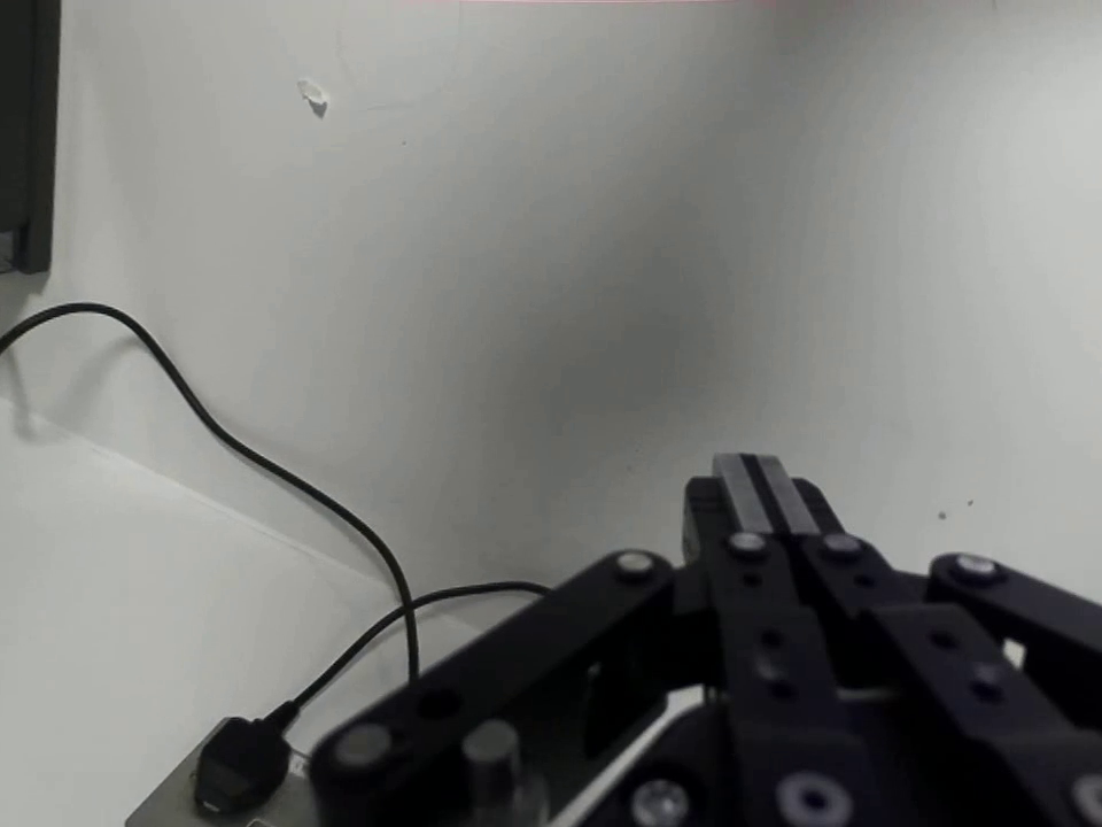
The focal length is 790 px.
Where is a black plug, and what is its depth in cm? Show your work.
Location: (246, 750)
Endpoints: (201, 751), (288, 764)
Size in the image = sqrt((288 - 201)**2 + (764 - 751)**2) = 88 px
Actual size ~ 4.9 cm
Depth = focal length * actual size / size in the image = 790 * 4.9 / 88 = 44.0 cm
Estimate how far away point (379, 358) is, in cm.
57.2
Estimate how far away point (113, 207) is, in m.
0.584
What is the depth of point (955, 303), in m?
0.462
